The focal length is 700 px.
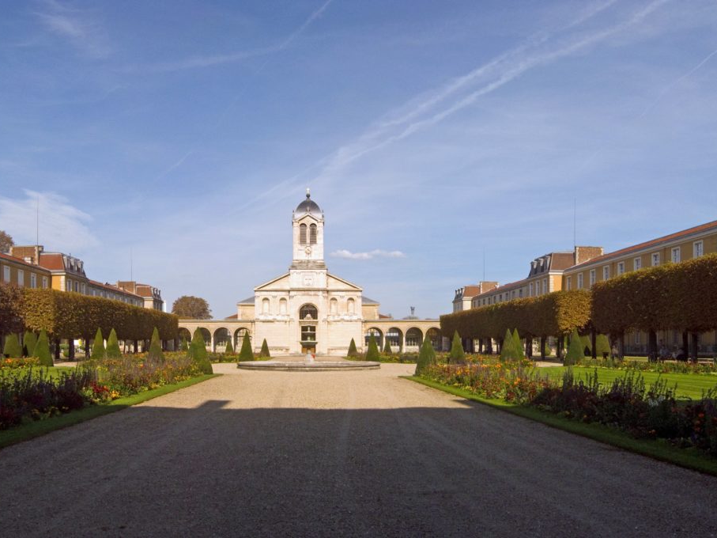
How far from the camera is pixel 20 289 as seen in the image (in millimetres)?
45235

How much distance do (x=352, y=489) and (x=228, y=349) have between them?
185 feet

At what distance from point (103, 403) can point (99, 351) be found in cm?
1857

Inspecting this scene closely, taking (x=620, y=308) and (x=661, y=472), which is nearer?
(x=661, y=472)

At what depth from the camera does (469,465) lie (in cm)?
928

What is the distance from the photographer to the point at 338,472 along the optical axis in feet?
28.6

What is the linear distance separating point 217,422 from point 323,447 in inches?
148

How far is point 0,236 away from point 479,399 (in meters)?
70.7

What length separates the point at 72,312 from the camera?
154 ft

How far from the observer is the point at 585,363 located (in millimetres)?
35940

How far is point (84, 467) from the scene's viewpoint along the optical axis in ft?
29.4

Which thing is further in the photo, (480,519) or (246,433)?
(246,433)

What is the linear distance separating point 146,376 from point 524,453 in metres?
14.4

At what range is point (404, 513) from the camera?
679 cm

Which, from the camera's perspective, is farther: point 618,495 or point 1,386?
point 1,386

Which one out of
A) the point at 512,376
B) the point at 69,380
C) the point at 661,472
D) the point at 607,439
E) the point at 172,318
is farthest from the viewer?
the point at 172,318

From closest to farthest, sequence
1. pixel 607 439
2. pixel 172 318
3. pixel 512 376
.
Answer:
1. pixel 607 439
2. pixel 512 376
3. pixel 172 318

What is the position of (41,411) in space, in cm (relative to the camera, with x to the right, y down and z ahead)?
(-629, 282, 1371)

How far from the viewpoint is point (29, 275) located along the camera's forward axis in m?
66.7

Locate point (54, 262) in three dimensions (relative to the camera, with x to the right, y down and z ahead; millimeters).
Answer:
(-33103, -726, 75187)

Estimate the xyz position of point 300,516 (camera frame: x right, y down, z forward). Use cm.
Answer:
(-56, 234, 661)

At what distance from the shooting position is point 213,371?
3603cm

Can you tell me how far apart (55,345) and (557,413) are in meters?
44.1
